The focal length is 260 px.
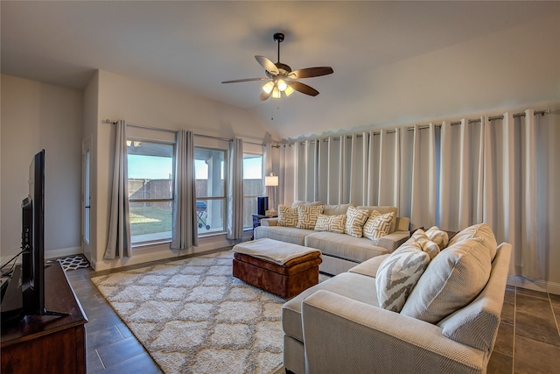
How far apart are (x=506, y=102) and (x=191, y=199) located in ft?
15.6

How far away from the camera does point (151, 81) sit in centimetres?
417

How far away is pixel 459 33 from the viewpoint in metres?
2.71

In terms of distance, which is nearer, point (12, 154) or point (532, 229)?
point (532, 229)

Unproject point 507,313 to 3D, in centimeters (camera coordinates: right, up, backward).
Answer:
(229, -127, -262)

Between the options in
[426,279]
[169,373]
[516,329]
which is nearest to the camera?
[426,279]

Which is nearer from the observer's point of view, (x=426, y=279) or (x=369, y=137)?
(x=426, y=279)

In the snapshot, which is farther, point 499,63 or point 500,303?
point 499,63

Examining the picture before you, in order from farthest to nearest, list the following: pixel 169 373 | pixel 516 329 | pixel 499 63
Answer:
pixel 499 63 > pixel 516 329 > pixel 169 373

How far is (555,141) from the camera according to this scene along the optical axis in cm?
301

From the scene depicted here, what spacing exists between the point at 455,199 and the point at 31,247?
14.7 feet

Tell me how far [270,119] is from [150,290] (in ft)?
12.9

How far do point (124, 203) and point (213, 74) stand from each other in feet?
7.63

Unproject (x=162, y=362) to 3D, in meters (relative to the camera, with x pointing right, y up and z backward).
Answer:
(-0.83, -1.23, -1.83)

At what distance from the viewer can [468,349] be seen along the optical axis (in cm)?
102

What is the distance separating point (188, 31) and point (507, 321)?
4.28m

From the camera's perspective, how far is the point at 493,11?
7.70ft

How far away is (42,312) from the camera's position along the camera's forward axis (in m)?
1.28

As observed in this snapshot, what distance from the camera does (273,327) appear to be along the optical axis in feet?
7.48

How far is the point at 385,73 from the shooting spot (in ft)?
11.9

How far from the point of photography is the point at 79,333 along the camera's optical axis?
4.21 feet

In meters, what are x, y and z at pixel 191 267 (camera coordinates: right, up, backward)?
(-1.31, -1.19, -3.84)

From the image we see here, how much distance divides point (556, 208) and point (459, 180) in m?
0.99
